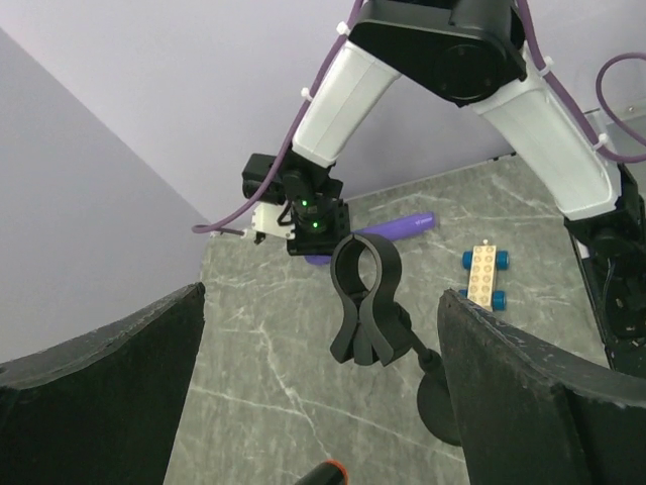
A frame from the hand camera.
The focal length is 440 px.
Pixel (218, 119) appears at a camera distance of 78.0 cm.
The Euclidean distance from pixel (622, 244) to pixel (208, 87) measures 63.4 cm.
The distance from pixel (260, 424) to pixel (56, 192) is 48.6 cm.
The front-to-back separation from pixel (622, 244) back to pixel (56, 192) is 25.6 cm.
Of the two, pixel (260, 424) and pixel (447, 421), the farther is pixel (260, 424).
